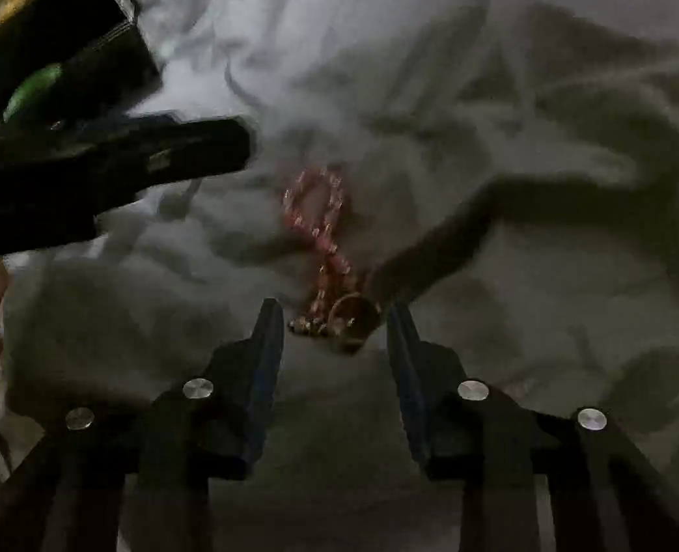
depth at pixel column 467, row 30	19.2 centimeters
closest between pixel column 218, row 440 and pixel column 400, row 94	pixel column 218, row 440
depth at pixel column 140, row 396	14.2 centimeters
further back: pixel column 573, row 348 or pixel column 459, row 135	pixel column 459, row 135
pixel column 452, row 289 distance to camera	14.6 centimeters
